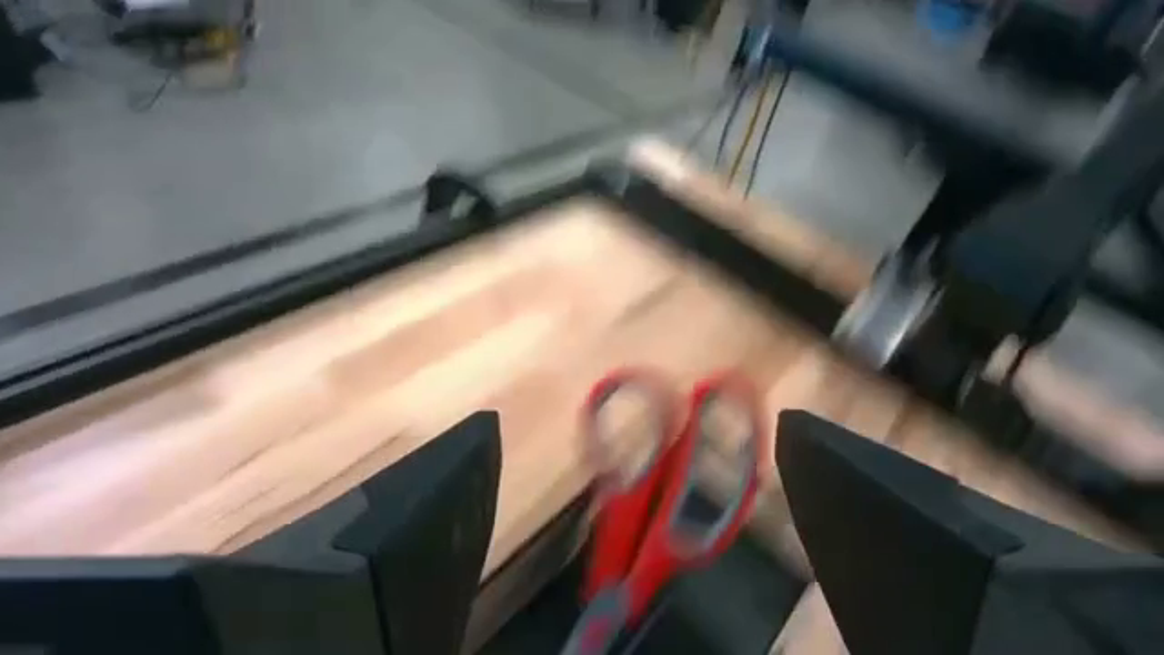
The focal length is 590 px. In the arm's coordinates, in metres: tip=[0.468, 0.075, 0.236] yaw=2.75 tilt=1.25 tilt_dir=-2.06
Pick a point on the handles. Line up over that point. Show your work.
Handles: pixel (622, 524)
Where the gripper would land: below the image
Error right in the image ≈ 0.039 m
Error up in the image ≈ 0.063 m
Image right, in the arm's axes = (cos(yaw), sin(yaw)) = (cos(2.75), sin(2.75)) = (-0.924, 0.382)
Image up, in the arm's axes = (-sin(yaw), cos(yaw)) = (-0.382, -0.924)
Move = error right · image right + error up · image up = 0.039 · (-0.924, 0.382) + 0.063 · (-0.382, -0.924) = (-0.060, -0.043) m
Target = tip + move = (0.468, 0.075) + (-0.060, -0.043) = (0.408, 0.032) m
Length of the move = √((-0.060)² + (-0.043)²) = 0.074 m
Lined up before moving (within 0.02 m)? 0.074 ≥ 0.02, so no
